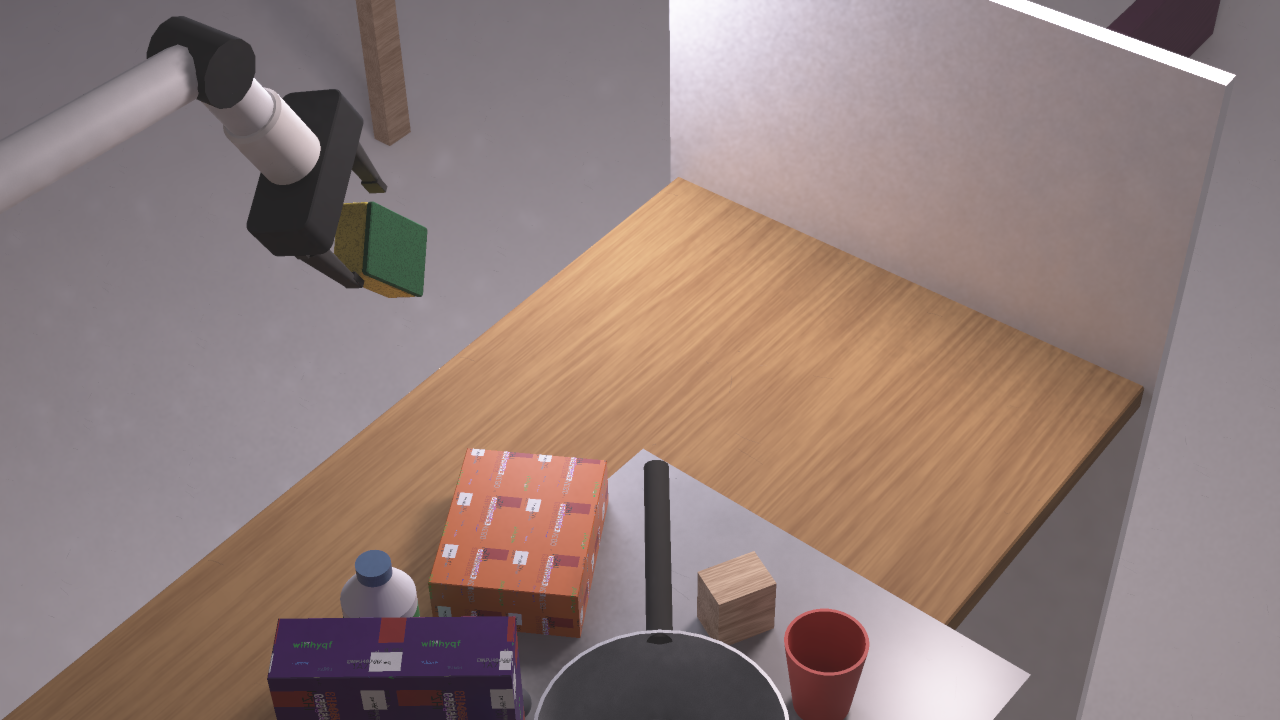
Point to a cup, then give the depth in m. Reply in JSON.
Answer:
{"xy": [824, 652], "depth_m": 1.585}

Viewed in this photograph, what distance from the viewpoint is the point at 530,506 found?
1687 millimetres

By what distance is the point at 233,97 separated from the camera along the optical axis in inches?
54.92

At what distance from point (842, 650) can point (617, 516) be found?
11.06 inches

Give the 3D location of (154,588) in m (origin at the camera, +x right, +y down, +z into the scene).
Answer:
(-0.739, 0.348, 2.822)

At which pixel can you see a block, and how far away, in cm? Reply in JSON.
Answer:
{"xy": [736, 599], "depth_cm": 159.9}

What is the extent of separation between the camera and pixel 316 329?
3258mm

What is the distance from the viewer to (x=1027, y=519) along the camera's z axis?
5.720ft

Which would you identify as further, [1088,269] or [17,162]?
[1088,269]

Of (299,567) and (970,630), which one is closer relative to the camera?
(299,567)

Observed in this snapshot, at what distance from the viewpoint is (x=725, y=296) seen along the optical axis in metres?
1.988

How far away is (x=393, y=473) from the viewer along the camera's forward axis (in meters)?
1.800

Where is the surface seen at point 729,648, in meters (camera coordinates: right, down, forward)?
(0.072, 0.232, 1.489)

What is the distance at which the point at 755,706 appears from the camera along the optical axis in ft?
4.933

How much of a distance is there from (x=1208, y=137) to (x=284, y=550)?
925 millimetres

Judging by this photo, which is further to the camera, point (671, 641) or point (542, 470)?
point (542, 470)

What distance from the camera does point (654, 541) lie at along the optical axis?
1555 mm

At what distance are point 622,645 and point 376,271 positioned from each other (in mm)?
384

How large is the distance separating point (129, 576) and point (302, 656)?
1.574 metres
